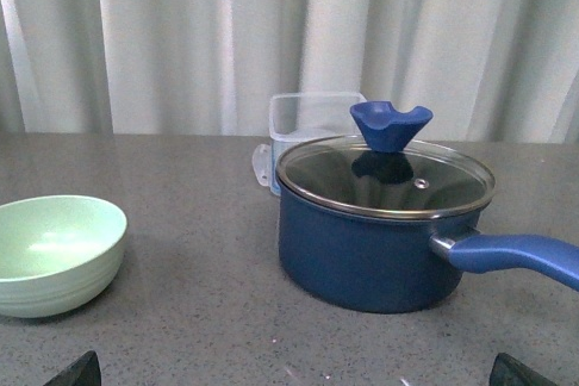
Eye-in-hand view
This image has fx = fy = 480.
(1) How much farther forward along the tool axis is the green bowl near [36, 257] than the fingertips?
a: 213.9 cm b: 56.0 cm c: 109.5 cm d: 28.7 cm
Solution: d
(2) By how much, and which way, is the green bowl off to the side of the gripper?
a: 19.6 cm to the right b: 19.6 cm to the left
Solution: b
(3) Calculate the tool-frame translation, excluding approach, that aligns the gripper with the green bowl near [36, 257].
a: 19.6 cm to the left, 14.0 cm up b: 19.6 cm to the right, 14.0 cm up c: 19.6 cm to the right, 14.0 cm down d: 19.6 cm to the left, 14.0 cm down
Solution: d
